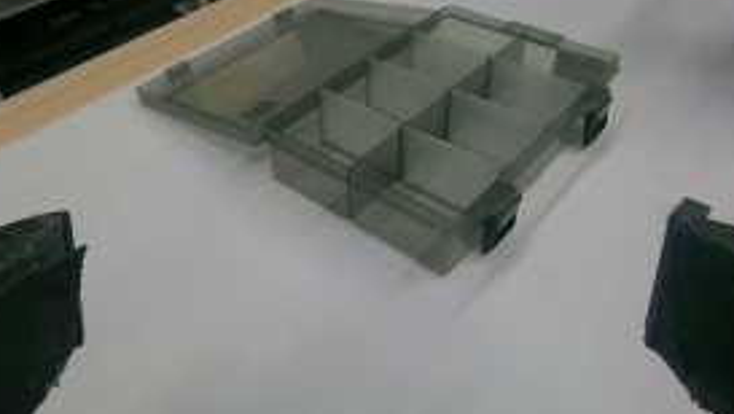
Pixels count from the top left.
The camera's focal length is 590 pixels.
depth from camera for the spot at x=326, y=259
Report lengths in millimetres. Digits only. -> 316
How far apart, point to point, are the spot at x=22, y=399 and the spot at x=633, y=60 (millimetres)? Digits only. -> 485
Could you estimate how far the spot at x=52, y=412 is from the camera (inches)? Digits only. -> 9.8
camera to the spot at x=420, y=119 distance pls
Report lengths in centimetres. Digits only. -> 34.6
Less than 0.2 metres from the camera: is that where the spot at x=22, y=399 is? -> Yep
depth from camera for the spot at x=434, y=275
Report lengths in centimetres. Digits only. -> 30.9
